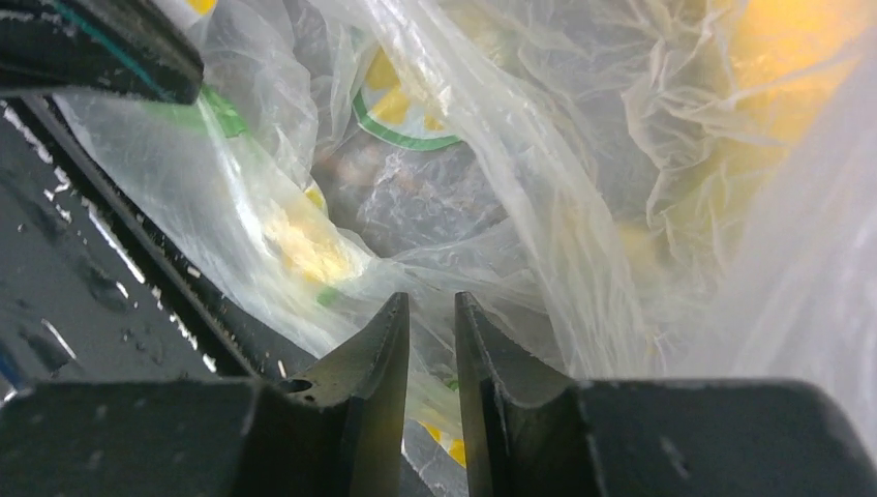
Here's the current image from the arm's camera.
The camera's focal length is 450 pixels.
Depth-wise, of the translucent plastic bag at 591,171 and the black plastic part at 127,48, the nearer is the black plastic part.
